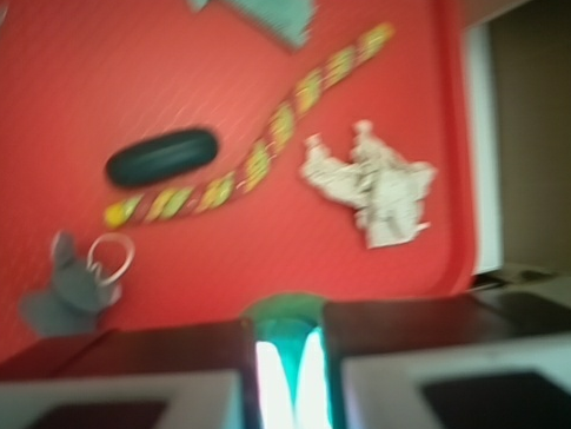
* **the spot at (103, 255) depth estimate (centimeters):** 25.0
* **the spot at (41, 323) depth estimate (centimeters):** 23.3
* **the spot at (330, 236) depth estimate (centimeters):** 28.7
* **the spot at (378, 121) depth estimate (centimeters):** 29.2
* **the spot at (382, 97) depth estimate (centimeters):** 29.1
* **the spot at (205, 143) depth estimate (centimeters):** 24.6
